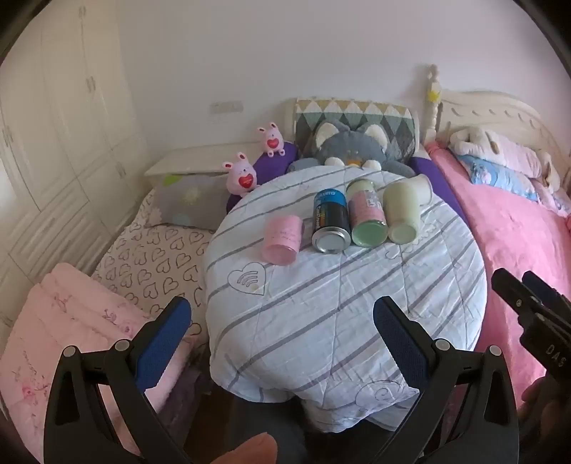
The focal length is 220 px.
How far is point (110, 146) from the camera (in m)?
1.280
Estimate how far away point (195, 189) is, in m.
1.126
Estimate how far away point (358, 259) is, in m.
0.354
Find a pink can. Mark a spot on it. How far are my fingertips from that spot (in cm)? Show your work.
Where the fingertips would meet: pixel (280, 293), depth: about 13.1 cm
Pink can: pixel (284, 231), depth: about 34.5 cm
Forward = object depth - fingertip depth = 34.5 - 13.1 = 21.4 cm
Right of the fingertips: about 0.6 cm
Down from the fingertips: about -4.2 cm
Total distance = sqrt(forward^2 + right^2 + down^2) = sqrt(21.4^2 + 0.6^2 + (-4.2)^2) = 21.8 cm
